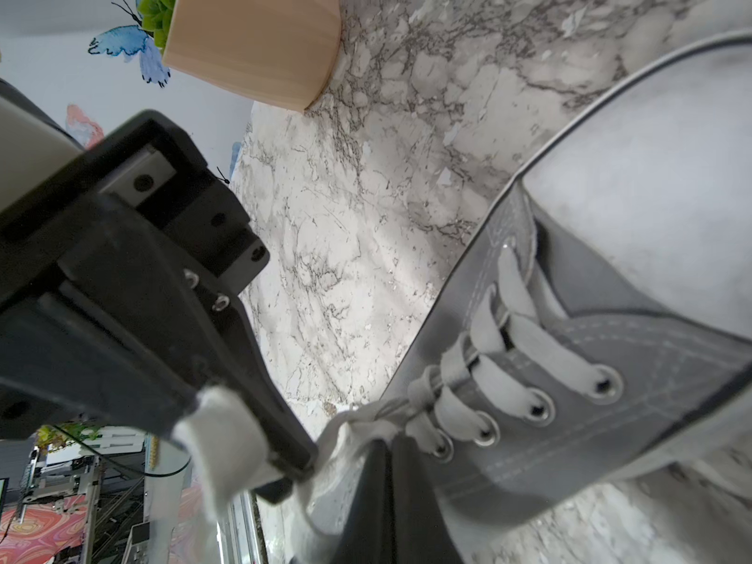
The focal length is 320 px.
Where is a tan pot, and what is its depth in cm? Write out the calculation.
Position in the image: (261, 48)
Opposite edges: (163, 55), (336, 55)
Span in pixels = 336 - 163 = 173 px
Real span ≈ 14.0 cm
Distance = focal length · real span / span in pixels = 320 · 14.0 / 173 = 25.9 cm
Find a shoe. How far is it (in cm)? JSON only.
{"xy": [628, 325], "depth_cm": 7.2}
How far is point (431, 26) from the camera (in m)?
0.20
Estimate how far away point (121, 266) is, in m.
0.07
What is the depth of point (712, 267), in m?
0.06
